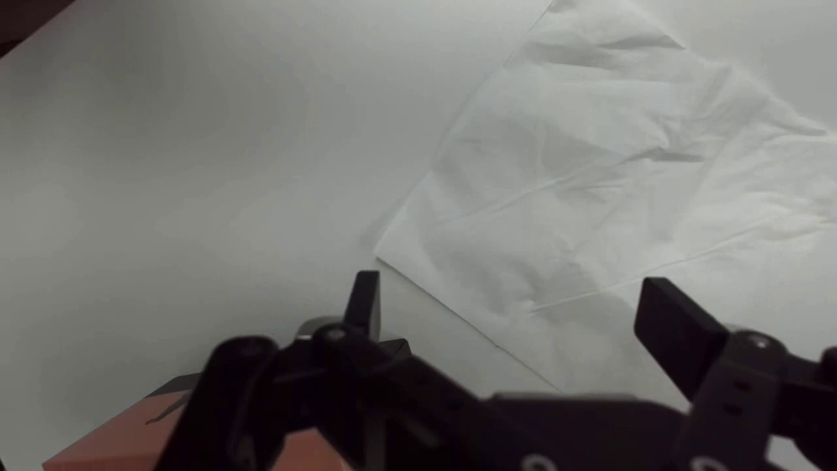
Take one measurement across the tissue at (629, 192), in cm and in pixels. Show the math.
Actual size ≈ 22.5 cm
Edges: (513, 355), (721, 64)
Size in the image = √((721 - 513)² + (355 - 64)²) = 358 px
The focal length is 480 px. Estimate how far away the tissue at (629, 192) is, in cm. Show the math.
Distance from the camera = focal length · actual size / size in the image = 480 · 22.5 / 358 = 30.2 cm
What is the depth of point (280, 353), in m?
0.113
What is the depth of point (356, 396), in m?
0.098
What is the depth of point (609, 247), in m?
0.315
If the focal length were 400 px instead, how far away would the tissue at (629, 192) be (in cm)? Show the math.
Distance from the camera = focal length · actual size / size in the image = 400 · 22.5 / 358 = 25.1 cm
